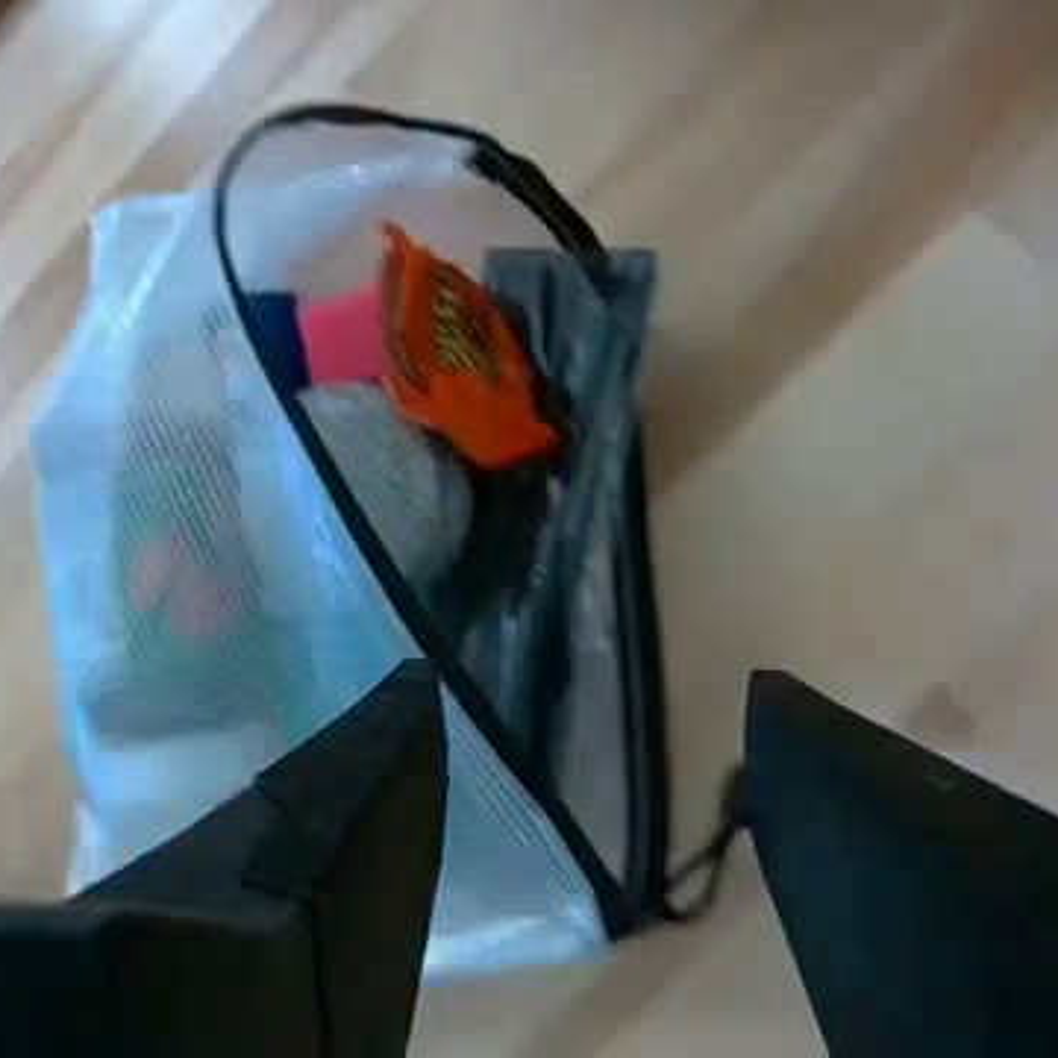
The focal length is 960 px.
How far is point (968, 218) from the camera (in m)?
0.274
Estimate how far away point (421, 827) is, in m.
0.087
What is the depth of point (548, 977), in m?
0.293
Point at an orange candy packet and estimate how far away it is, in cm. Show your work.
Position in the image: (456, 377)
Opposite edges: (385, 249), (509, 462)
Span in pixels = √((509 − 385)² + (462 − 249)²) = 246 px
Physical span ≈ 6.8 cm
Distance = focal length × physical span ÷ span in pixels = 960 × 6.8 ÷ 246 = 26.5 cm
